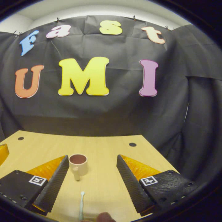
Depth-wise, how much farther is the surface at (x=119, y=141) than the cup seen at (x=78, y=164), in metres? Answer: 0.350
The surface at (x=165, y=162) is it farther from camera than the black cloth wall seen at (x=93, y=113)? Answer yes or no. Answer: No.
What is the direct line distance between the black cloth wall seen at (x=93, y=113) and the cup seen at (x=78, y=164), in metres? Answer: 0.417
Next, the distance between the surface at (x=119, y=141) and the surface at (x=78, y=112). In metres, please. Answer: 0.357
